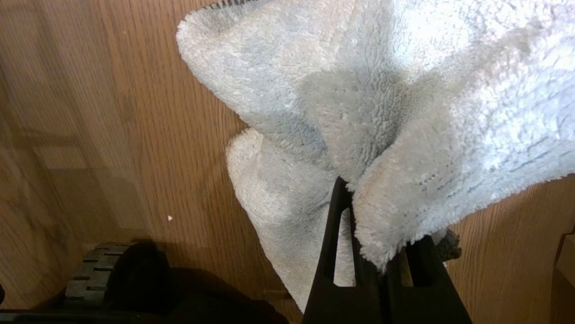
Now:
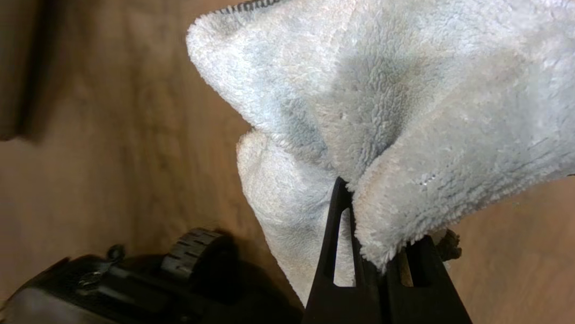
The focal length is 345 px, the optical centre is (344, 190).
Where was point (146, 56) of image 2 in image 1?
out of view
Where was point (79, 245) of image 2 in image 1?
out of view
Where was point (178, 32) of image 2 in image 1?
out of view
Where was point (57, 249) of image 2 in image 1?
out of view
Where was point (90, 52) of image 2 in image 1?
out of view
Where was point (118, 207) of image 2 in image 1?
out of view
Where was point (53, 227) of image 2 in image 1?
out of view
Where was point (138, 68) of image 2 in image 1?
out of view
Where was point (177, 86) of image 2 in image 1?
out of view
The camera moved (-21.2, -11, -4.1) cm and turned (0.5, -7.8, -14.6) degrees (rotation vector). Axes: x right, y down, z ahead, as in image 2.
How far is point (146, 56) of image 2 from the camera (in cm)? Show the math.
Same point in image 1: out of view, so can't triangulate
Depth by eye ≈ 54.4 cm
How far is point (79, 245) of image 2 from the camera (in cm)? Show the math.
Same point in image 1: out of view, so can't triangulate
Depth by eye ≈ 73.9 cm
